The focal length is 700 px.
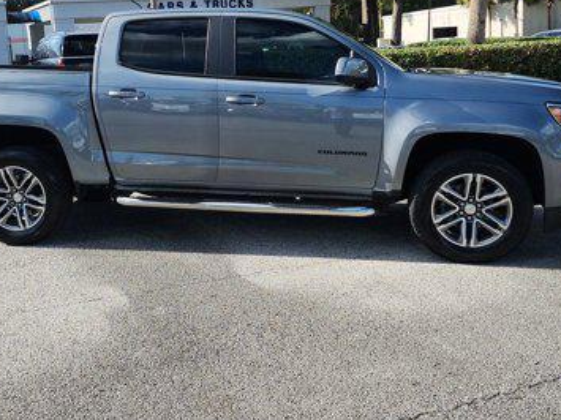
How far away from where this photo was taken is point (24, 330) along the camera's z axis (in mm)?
3928

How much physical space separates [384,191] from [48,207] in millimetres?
2591

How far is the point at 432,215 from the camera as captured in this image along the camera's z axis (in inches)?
203

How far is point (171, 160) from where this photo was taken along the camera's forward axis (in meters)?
5.30

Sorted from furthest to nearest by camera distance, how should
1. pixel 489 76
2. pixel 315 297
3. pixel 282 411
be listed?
pixel 489 76, pixel 315 297, pixel 282 411

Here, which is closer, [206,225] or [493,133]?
[493,133]

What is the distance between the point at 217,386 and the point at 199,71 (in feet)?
8.75

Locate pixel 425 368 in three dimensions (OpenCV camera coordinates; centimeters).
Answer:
(71, 78, 362)

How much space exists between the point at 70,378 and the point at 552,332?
2607mm

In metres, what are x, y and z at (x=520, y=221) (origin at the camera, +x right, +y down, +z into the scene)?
(1.66, 0.07, 5.11)

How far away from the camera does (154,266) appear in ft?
16.6

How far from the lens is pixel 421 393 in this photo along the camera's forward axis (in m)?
3.38

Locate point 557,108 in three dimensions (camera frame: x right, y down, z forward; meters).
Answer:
(1.92, -0.72, 5.07)

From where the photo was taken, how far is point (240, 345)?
3815mm

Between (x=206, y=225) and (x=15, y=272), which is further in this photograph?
(x=206, y=225)

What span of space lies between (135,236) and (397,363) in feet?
9.31

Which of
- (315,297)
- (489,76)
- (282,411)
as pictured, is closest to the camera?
(282,411)

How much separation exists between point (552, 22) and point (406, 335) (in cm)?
5029

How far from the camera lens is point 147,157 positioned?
529 cm

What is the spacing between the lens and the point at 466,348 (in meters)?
3.86

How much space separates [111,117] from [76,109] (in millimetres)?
286

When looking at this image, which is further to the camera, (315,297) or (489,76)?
(489,76)

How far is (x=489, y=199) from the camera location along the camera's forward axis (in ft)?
16.8
